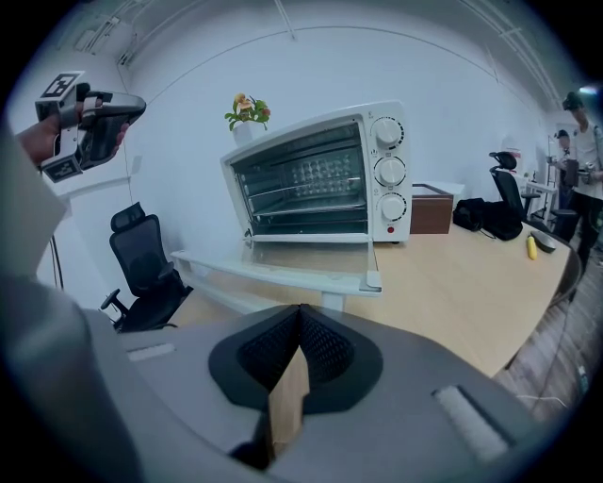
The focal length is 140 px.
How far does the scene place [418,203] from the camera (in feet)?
0.852

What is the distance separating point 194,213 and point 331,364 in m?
1.432

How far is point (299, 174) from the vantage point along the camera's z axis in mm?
492

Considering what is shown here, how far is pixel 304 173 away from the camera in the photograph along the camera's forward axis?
0.486 m

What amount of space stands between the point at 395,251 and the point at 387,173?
15.2 cm

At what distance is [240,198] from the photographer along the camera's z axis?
366 mm

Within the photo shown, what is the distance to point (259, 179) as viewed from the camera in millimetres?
423

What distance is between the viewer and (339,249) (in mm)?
314

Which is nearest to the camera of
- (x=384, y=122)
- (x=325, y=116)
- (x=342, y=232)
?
(x=384, y=122)

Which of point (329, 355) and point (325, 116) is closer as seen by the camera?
point (329, 355)

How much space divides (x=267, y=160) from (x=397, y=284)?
41.7 centimetres

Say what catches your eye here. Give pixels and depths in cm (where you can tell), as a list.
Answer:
- door (293, 268)
- oven (315, 184): 49.8 cm

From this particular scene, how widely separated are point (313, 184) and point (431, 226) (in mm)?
388

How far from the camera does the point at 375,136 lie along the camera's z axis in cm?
18.3

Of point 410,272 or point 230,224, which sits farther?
point 230,224

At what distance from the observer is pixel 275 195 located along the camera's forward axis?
49.3cm

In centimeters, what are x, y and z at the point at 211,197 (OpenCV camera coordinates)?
(-73.2, -31.8, 101.6)

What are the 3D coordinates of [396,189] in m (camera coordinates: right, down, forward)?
(0.156, -0.080, 0.206)
